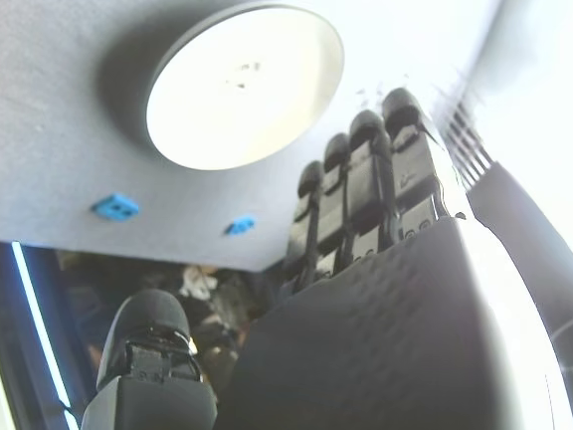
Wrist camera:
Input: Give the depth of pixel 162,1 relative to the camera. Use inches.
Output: It's roughly 8.6 in from the lens.
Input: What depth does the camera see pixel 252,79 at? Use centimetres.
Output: Pixel 252,79 sits about 31.2 cm away.
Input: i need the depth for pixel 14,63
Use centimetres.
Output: Roughly 20.9 cm.
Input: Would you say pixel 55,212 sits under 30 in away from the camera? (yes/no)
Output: yes
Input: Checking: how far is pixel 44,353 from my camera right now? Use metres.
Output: Estimated at 0.533 m.
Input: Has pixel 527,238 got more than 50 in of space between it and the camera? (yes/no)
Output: no
